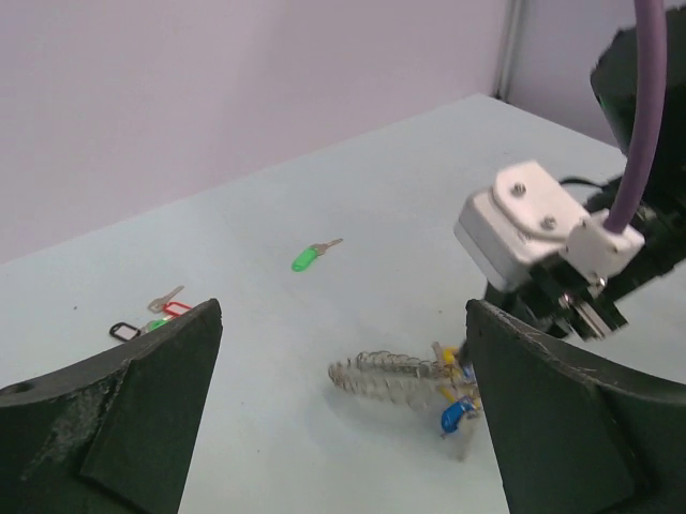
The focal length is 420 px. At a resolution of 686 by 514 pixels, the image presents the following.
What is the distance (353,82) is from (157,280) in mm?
498

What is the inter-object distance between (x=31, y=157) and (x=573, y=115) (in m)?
0.990

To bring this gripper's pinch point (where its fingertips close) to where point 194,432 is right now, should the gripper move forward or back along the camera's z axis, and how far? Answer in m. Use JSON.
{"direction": "back", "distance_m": 0.025}

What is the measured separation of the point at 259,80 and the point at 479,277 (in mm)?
469

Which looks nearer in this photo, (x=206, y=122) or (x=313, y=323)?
(x=313, y=323)

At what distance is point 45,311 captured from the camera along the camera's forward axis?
21.40 inches

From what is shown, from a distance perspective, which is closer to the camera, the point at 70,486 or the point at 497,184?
the point at 70,486

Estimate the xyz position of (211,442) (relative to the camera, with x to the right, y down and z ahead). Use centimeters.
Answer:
(-13.1, 17.8, 40.5)

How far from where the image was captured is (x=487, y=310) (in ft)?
0.436

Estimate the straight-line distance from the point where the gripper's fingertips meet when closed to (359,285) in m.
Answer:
0.401

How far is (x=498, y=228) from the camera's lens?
182 mm

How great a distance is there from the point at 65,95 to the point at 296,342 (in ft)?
1.474

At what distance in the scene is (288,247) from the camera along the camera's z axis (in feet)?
2.009

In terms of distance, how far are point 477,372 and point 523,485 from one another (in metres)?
0.041

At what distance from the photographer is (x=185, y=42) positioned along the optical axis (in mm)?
594

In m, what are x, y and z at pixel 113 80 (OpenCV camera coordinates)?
(-0.322, -0.247, 0.571)

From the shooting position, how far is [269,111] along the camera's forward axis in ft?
2.369

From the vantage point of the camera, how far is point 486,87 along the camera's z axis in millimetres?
990

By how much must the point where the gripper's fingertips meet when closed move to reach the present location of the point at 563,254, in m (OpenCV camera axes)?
(0.092, -0.020, 0.025)

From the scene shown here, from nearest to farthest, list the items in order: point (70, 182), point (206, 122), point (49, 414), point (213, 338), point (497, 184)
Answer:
point (49, 414)
point (213, 338)
point (497, 184)
point (70, 182)
point (206, 122)

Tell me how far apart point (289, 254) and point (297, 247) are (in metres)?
0.016

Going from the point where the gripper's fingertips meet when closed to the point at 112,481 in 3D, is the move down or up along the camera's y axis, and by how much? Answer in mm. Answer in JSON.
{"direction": "down", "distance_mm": 26}

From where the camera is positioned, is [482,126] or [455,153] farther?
[482,126]

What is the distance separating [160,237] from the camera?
647 mm

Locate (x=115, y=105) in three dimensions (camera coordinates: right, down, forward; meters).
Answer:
(-0.328, -0.220, 0.588)

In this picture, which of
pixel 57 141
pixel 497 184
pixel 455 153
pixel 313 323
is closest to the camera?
pixel 497 184

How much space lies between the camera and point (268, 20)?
63.9 cm
